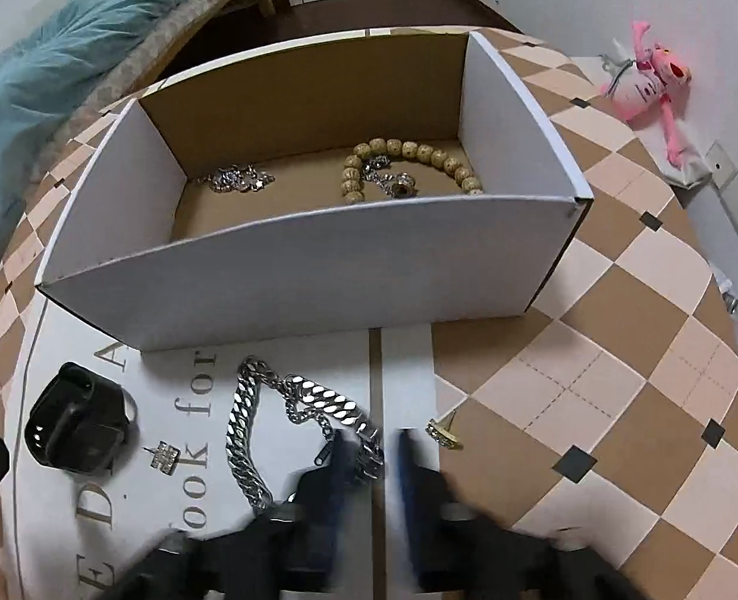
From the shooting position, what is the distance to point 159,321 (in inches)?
4.93

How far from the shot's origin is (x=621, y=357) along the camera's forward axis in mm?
131

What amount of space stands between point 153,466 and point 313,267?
0.371 ft

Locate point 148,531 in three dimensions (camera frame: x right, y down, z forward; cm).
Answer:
(-9.7, 9.6, 11.3)

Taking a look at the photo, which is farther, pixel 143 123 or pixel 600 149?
pixel 600 149

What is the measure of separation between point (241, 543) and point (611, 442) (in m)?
0.136

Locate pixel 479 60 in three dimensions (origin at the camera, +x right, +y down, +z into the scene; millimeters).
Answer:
(48, -110, 134)

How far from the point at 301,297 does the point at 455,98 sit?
138mm

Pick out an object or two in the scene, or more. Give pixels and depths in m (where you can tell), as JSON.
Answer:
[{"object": "pink plush toy", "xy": [647, 80]}, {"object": "black watch band", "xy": [76, 419]}, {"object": "small silver pendant", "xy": [165, 455], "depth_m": 0.129}, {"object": "beaded bracelet", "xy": [409, 154]}, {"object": "white cardboard box", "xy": [314, 264], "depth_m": 0.104}, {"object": "thick silver chain", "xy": [241, 427]}]

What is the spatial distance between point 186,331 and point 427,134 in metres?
0.162

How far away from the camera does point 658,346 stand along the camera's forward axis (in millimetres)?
130

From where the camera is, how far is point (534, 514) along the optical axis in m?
0.107

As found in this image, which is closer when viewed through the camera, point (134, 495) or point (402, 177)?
point (134, 495)

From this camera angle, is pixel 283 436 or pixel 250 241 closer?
pixel 250 241

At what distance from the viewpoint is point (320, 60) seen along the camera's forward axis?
0.495 ft

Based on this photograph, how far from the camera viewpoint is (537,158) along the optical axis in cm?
10.5

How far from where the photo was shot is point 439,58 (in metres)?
0.152

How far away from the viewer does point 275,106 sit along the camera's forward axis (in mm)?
171
